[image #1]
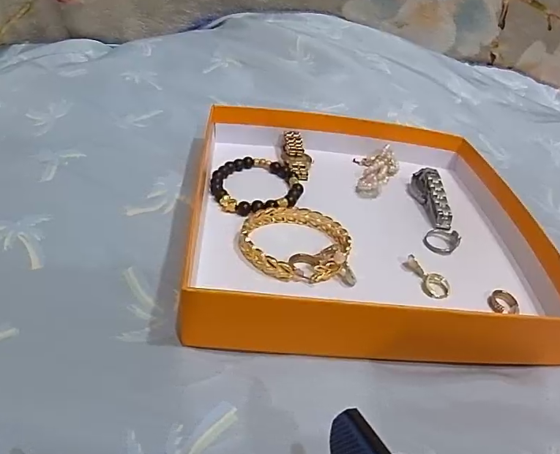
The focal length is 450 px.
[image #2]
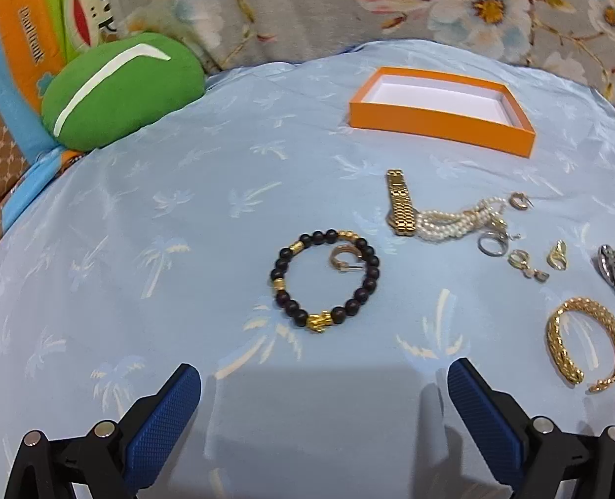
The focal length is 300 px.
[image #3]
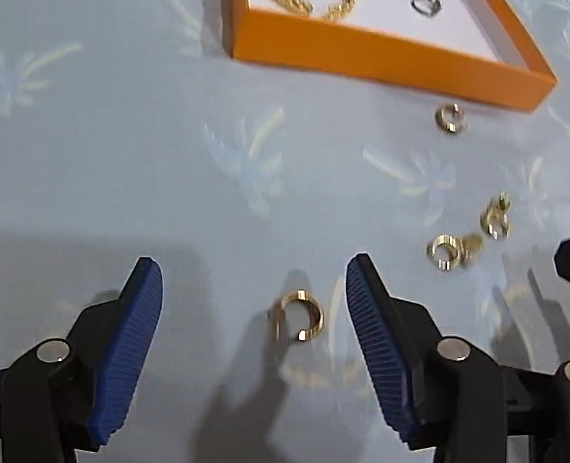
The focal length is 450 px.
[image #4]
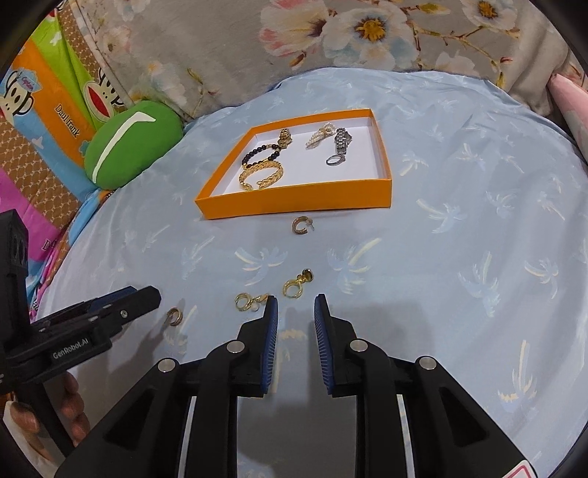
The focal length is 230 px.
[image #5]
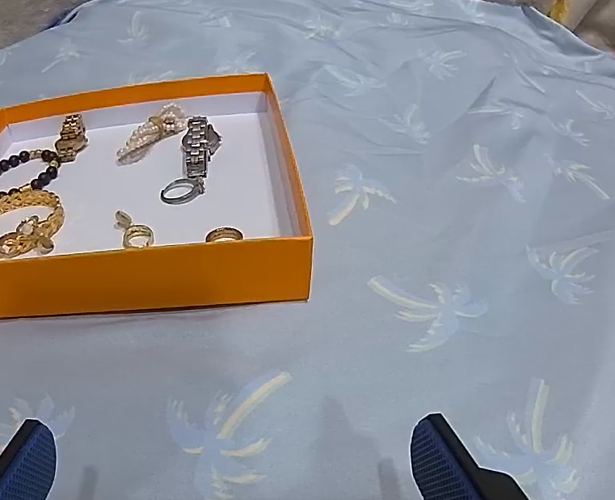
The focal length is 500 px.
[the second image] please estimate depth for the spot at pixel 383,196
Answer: ~0.215 m
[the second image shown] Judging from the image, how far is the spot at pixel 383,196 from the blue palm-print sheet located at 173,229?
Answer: ~0.159 m
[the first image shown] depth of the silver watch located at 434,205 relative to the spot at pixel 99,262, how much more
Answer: ~0.078 m
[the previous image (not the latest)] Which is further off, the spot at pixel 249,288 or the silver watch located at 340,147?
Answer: the silver watch located at 340,147
